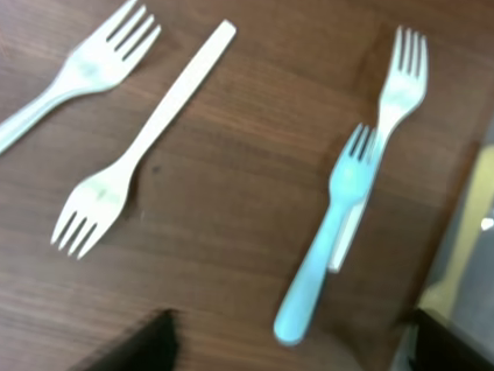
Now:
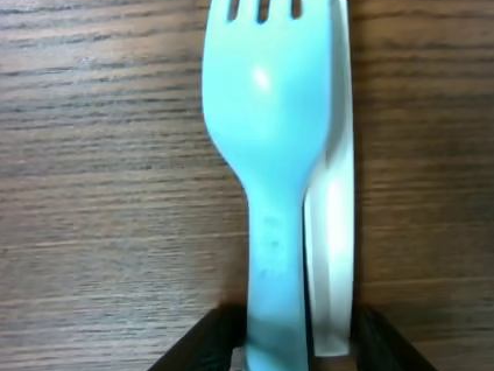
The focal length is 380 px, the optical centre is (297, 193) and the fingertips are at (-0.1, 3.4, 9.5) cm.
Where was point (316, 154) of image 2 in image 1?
[357, 201]
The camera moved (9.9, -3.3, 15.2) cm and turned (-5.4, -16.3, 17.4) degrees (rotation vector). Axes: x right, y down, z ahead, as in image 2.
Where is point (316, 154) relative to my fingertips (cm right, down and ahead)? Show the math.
Match in image 1: (357, 201)
Lens distortion: small
Corrected for the turn = (357, 201) rotated by (5.4, 16.3, -17.4) degrees = (469, 127)
Shift in x = 469 - 316 = 153 px
Pixels from centre = 469 - 297 = 172 px
Depth = (focal length * move right - pixels from centre * move ahead) / shift = (380 * 9.9 - 172 * 15.2) / 153 = (3762 - 2614.4) / 153 = 1147.6 / 153 = 7.5 cm
Right of the camera = (x - centre x) * depth / focal length = (316 - 297) * 7.5 / 380 = 0.4 cm
Down from the camera = (y - centre y) * depth / focal length = (154 - 193) * 7.5 / 380 = -0.8 cm
From the fingertips = (right, down, depth) - fingertips = (0.4, -0.8, 7.5) - (-0.1, 3.4, 9.5) = (0.5, -4.2, -2.0) cm
Between the fingers? no
